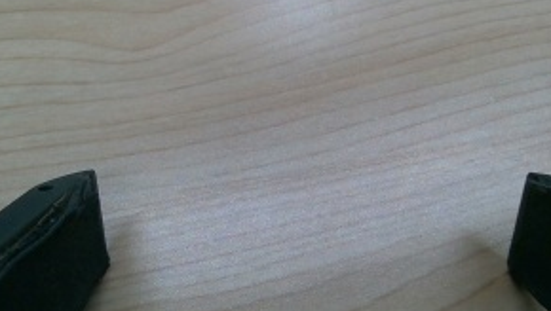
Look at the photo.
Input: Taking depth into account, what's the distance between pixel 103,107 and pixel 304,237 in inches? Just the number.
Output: 2.6
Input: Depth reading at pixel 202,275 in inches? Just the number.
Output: 3.6
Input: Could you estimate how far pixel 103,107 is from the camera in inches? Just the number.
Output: 4.4
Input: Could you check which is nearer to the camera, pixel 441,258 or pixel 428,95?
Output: pixel 441,258
